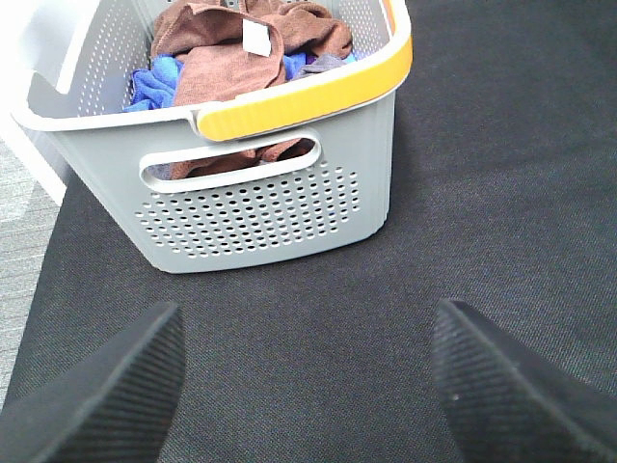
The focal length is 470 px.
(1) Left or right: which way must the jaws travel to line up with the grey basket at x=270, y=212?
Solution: Left
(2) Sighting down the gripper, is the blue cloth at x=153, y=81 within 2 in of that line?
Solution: No
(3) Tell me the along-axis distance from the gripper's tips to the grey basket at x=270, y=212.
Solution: Approx. 9.7 in
